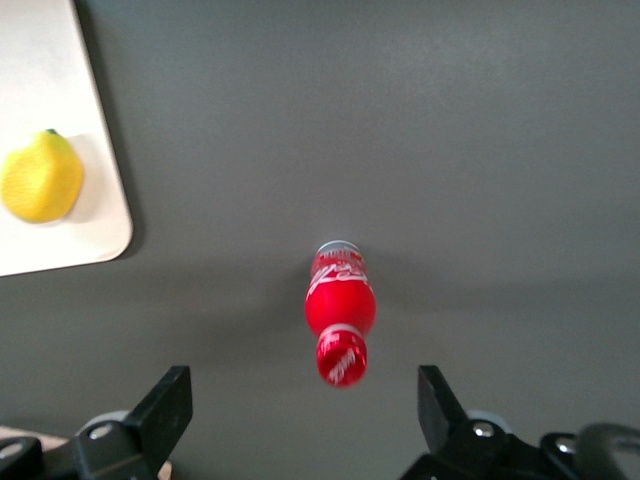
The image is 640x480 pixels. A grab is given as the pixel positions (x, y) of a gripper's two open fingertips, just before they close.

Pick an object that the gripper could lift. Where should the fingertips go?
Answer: [[296, 316], [385, 343]]

